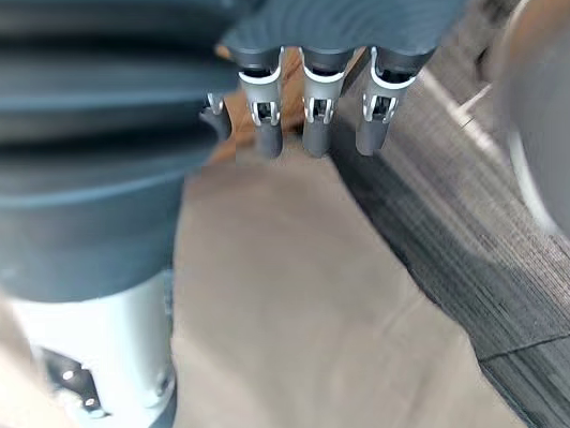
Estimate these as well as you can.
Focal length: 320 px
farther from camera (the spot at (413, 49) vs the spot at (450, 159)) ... The spot at (450, 159)
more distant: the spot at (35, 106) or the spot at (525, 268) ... The spot at (525, 268)
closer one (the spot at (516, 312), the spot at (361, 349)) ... The spot at (361, 349)
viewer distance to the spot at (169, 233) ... 76 mm
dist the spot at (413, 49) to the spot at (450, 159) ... 576 mm
